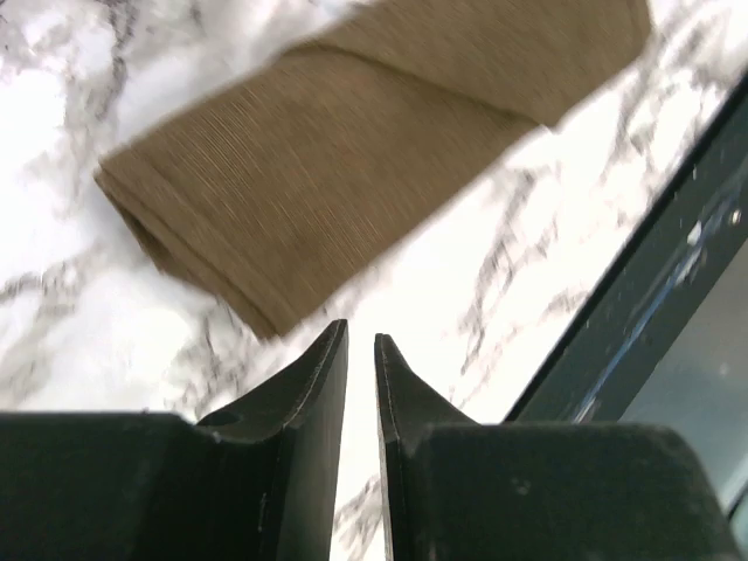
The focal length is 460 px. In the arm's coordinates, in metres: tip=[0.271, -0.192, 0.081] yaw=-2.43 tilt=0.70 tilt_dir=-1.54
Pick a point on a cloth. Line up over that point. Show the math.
Cloth: at (282, 184)
Going straight down, the gripper lands at: (312, 301)
Offset right in the picture ≈ -0.010 m
Offset up in the picture ≈ 0.047 m
Picture right, in the arm's axes = (cos(yaw), sin(yaw)) = (cos(-2.43), sin(-2.43)) = (-0.757, -0.653)
Picture up, in the arm's axes = (-sin(yaw), cos(yaw)) = (0.653, -0.757)
Move = offset right × picture right + offset up × picture up = -0.010 × (-0.757, -0.653) + 0.047 × (0.653, -0.757) = (0.038, -0.029) m
Target = tip + move = (0.271, -0.192) + (0.038, -0.029) = (0.309, -0.221) m
Distance to move = √(0.038² + (-0.029)²) = 0.048 m
Already lined up (within 0.02 m)? 0.048 ≥ 0.02, so no
